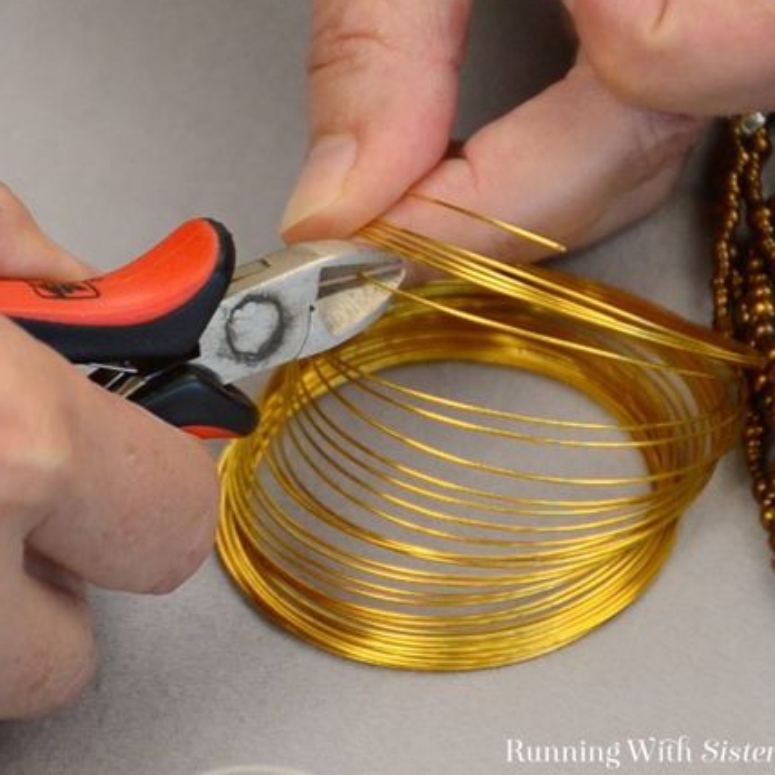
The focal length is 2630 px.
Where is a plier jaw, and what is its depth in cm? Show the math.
Location: (297, 305)
Edge pixels: (196, 361), (397, 258)
Size in pixels = √((397 − 196)² + (361 − 258)²) = 226 px
True size ≈ 2.6 cm
Distance = focal length × true size ÷ size in pixels = 2630 × 2.6 ÷ 226 = 30.3 cm
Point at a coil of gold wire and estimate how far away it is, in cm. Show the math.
Location: (471, 473)
Edge pixels: (229, 571), (746, 350)
Size in pixels = √((746 − 229)² + (571 − 350)²) = 562 px
True size ≈ 7.1 cm
Distance = focal length × true size ÷ size in pixels = 2630 × 7.1 ÷ 562 = 33.2 cm
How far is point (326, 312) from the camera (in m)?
0.313
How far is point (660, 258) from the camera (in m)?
0.362
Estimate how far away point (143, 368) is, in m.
0.292
